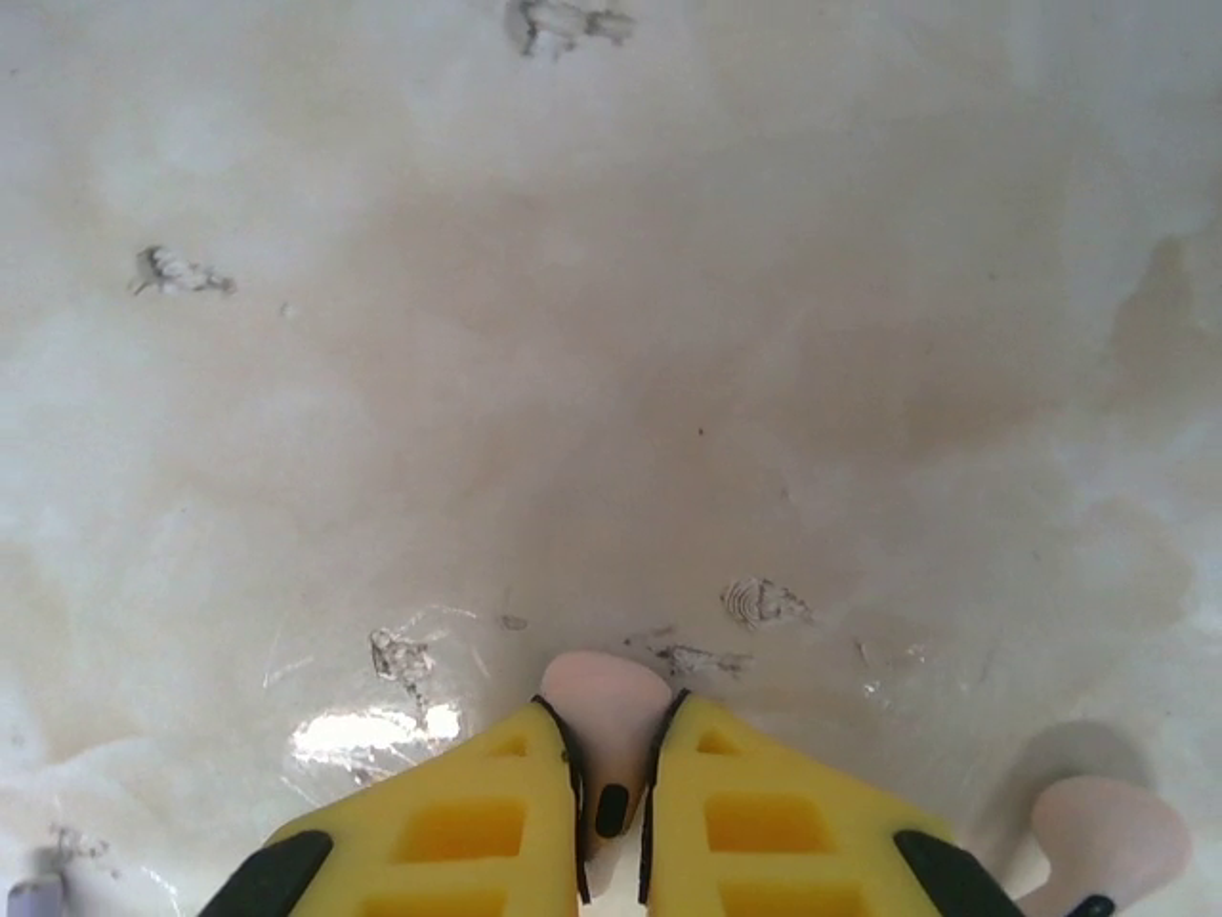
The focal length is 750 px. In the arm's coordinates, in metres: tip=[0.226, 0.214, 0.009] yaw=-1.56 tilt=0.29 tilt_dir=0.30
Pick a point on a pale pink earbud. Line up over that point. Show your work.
Pale pink earbud: pixel (1114, 841)
Going straight down, the gripper lands at: (618, 737)
Gap right in the picture: about 0.059 m
Gap up in the picture: about -0.008 m
Picture right, in the arm's axes = (cos(yaw), sin(yaw)) = (cos(-1.56), sin(-1.56)) = (0.011, -1.000)
Picture up, in the arm's axes = (-sin(yaw), cos(yaw)) = (1.000, 0.011)
Move = gap right * picture right + gap up * picture up = 0.059 * (0.011, -1.000) + (-0.008) * (1.000, 0.011) = (-0.007, -0.059) m
New position = tip + move = (0.226, 0.214) + (-0.007, -0.059) = (0.219, 0.155) m
Length of the move = sqrt((-0.007)^2 + (-0.059)^2) = 0.059 m
Already lined up (within 0.02 m)? 0.059 >= 0.02, so no
